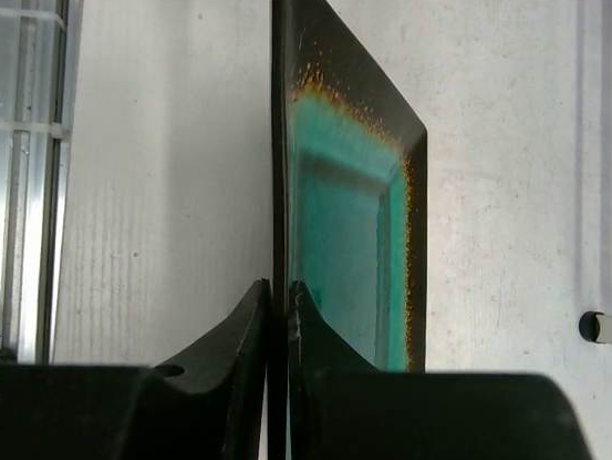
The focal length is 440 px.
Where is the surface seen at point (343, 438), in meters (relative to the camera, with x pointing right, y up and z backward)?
(0.003, -0.015, -0.030)

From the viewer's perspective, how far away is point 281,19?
11.6 cm

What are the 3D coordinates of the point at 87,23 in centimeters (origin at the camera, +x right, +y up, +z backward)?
(-13.1, 12.4, -25.7)

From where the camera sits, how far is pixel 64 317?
0.24m

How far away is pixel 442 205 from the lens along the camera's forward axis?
0.31 meters

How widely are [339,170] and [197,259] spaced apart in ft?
0.42

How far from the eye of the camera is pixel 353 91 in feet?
0.57

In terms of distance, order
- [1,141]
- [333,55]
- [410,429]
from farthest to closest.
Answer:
[1,141] → [333,55] → [410,429]

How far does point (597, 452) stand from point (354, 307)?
0.28 m

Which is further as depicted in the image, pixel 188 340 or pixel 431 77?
pixel 431 77

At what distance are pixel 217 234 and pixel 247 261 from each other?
25 mm

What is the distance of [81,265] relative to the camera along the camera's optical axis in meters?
0.25

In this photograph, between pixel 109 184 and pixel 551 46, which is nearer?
pixel 109 184

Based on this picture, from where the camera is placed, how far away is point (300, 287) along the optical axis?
0.13 metres

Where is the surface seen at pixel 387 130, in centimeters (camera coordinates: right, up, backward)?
(4.2, 5.1, -22.3)

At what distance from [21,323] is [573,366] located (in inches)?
14.77

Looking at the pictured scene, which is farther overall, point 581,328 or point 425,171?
point 581,328

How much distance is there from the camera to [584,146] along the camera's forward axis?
13.43 inches

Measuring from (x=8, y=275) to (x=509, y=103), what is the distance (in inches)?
13.89

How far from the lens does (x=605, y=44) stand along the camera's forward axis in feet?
1.16

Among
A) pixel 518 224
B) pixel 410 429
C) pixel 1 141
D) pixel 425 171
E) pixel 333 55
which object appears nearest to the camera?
pixel 410 429

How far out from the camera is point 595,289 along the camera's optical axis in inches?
13.15

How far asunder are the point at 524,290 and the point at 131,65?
0.31 m
